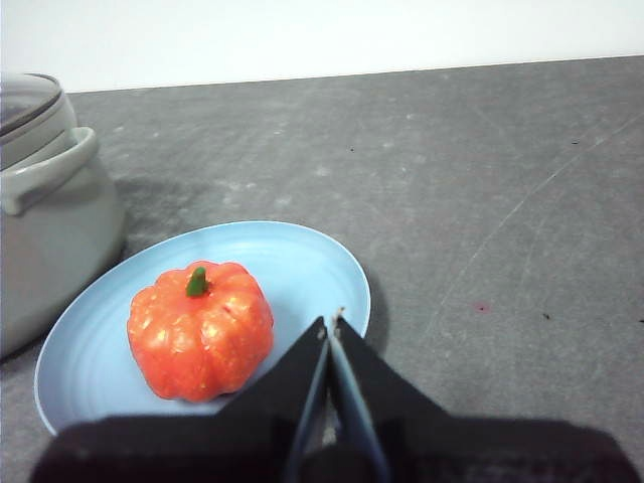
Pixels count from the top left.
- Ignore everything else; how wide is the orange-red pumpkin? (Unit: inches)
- 2.9 inches
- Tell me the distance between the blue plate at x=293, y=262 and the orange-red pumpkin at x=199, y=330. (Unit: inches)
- 4.8 inches
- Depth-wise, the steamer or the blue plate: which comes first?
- the steamer
